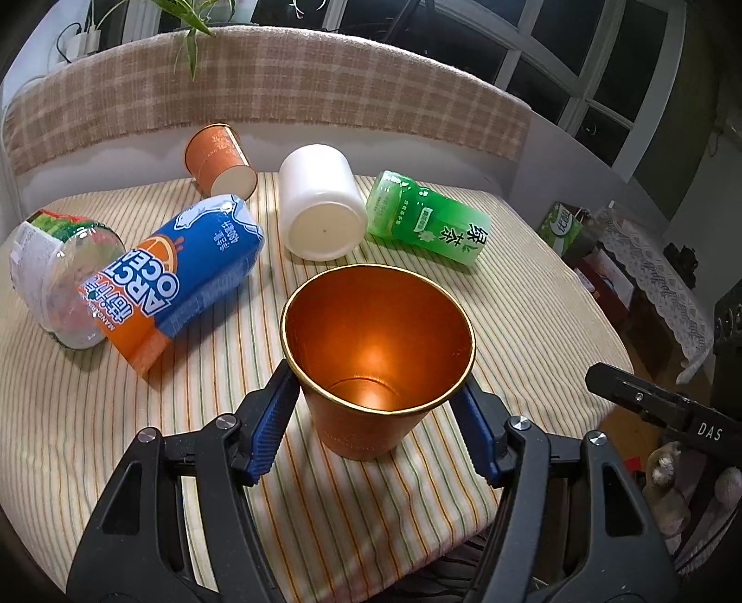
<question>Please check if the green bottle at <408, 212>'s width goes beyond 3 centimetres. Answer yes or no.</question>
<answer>yes</answer>
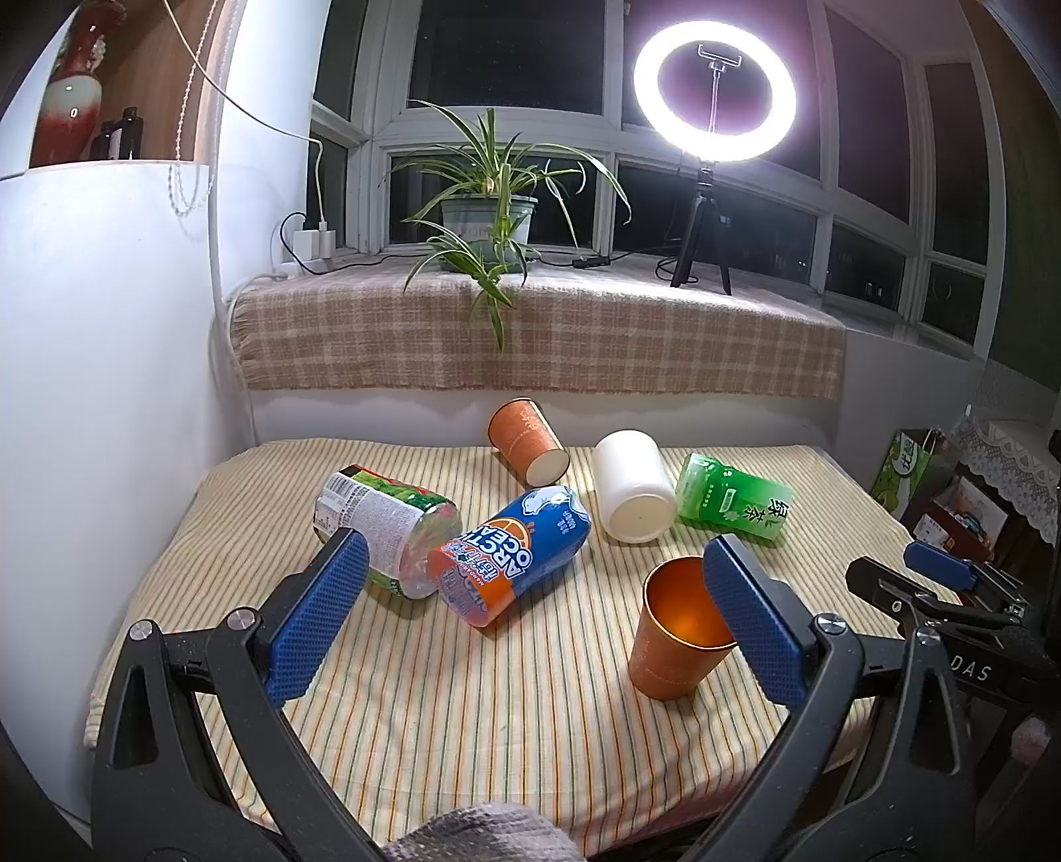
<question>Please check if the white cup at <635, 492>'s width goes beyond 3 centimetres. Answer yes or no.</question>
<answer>yes</answer>
